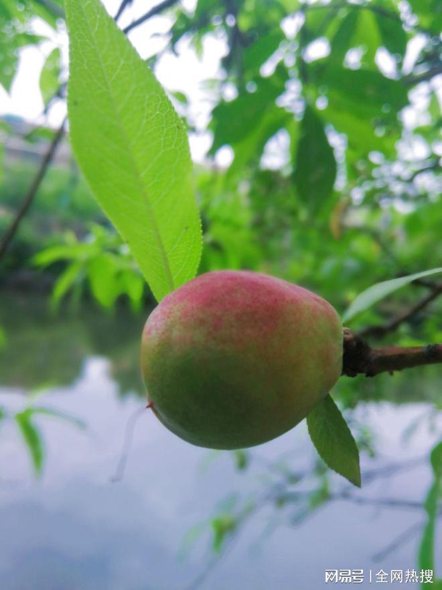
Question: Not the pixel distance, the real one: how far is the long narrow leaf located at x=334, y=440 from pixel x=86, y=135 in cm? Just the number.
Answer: 9.2

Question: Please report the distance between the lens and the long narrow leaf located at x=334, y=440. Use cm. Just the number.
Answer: 16.6

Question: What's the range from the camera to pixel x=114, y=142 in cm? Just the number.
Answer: 15.5

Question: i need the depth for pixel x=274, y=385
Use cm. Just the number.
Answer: 14.8

